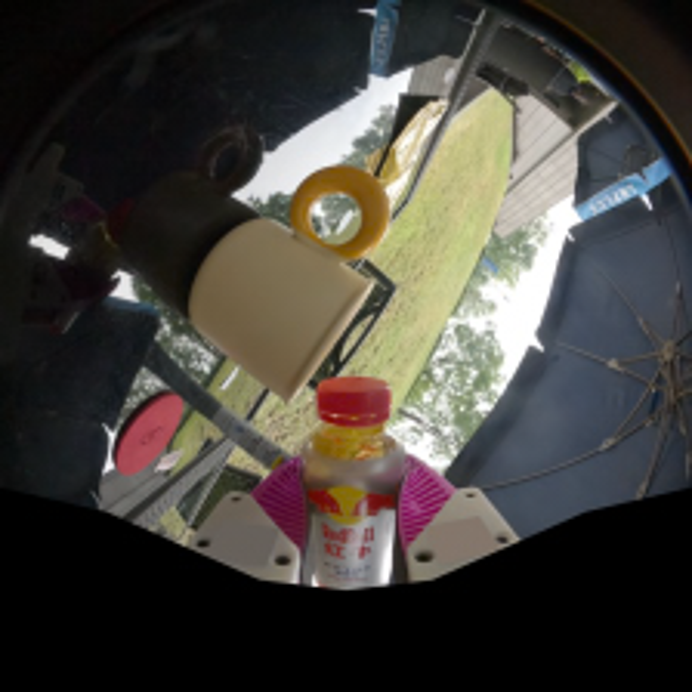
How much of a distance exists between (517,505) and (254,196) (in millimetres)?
1841

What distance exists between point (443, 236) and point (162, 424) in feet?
14.089

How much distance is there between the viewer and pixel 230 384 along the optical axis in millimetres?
319

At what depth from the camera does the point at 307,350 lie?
0.118 meters

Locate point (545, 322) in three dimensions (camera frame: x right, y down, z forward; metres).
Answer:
(1.529, -0.174, 1.659)

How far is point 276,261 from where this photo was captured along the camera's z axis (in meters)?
0.119

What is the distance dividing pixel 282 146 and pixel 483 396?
5.201m

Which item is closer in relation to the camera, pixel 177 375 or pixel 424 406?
pixel 177 375

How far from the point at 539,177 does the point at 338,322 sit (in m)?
6.734

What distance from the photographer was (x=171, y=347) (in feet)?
0.468

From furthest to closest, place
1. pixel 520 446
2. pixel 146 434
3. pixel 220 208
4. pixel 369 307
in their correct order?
pixel 520 446 > pixel 369 307 > pixel 146 434 > pixel 220 208

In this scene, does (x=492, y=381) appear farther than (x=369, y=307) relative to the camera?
Yes

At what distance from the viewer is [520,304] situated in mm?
4407

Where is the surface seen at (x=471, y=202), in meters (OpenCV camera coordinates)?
(2.134, -2.453, 3.800)

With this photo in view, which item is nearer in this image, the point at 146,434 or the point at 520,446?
the point at 146,434

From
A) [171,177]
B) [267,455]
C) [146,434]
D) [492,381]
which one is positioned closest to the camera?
[171,177]

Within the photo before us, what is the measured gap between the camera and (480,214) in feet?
13.613

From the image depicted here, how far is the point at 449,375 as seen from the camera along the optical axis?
15.113ft

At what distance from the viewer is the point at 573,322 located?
4.968 feet

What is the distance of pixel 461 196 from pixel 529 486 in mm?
4114

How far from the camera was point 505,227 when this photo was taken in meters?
4.404

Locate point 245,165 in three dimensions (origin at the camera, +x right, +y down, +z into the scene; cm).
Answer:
(-4.7, -8.4, 9.8)

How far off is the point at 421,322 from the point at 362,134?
4.384 metres
